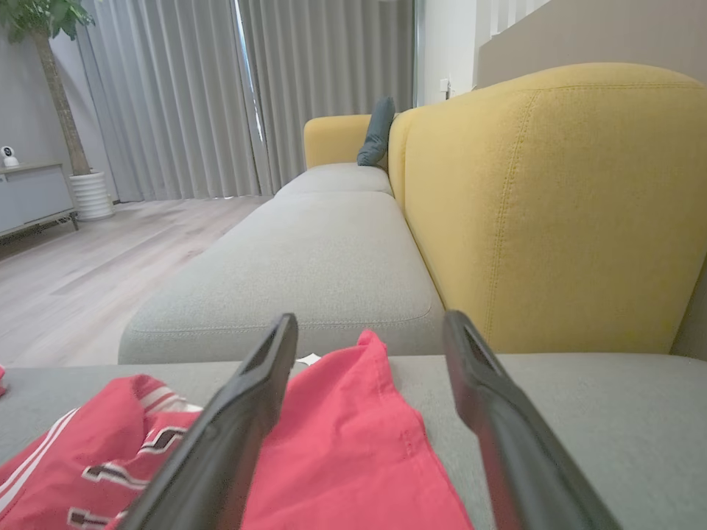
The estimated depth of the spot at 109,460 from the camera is 0.7 ft.
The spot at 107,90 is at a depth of 11.5 ft.
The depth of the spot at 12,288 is 5.7 ft.
